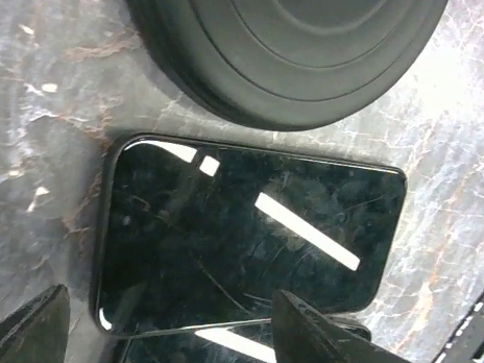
Would you say the black round-based phone stand at <283, 59> is left or right of the gripper? To bring the tool in line with the black round-based phone stand at <283, 59>, nudge it right.
how much further forward from the jaw tips to the black round-based phone stand at <283, 59>
[meters] Counting only the direction the gripper points, the black round-based phone stand at <283, 59> is ahead of the jaw tips by 0.054 metres.
